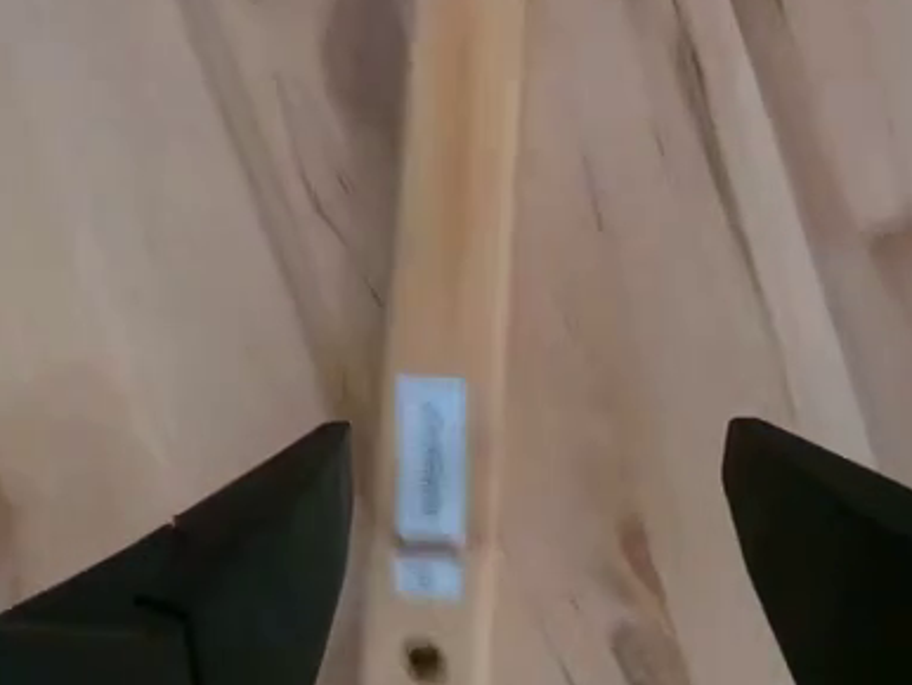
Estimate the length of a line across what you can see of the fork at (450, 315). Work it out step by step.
True size ~ 2.2 cm
Edge pixels: (388, 311), (506, 319)
Size in the image = sqrt((506 - 388)**2 + (319 - 311)**2) = 118 px
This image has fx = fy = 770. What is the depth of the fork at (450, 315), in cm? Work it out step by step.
Depth = focal length * true size / size in the image = 770 * 2.2 / 118 = 14.4 cm
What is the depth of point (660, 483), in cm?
14.4
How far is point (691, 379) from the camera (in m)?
0.142
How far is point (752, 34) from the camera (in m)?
0.138
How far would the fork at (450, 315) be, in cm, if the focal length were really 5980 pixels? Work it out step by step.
Depth = focal length * true size / size in the image = 5980 * 2.2 / 118 = 111.5 cm
